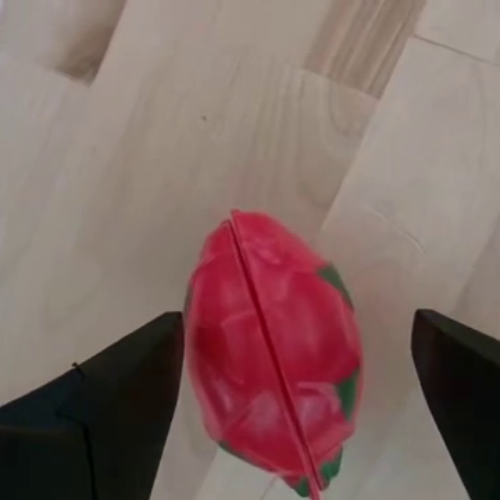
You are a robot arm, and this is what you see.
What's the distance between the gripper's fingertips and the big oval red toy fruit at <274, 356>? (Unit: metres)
0.011 m
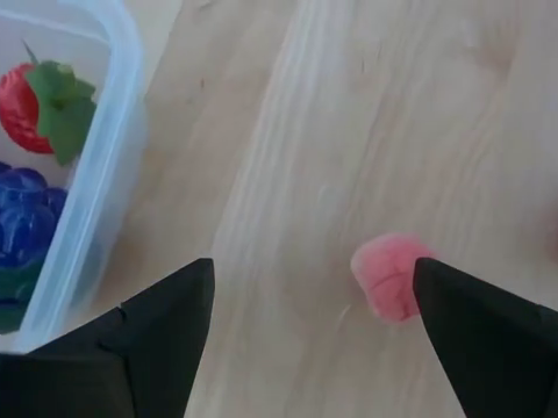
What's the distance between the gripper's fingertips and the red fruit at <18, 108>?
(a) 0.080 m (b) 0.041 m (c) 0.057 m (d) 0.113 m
d
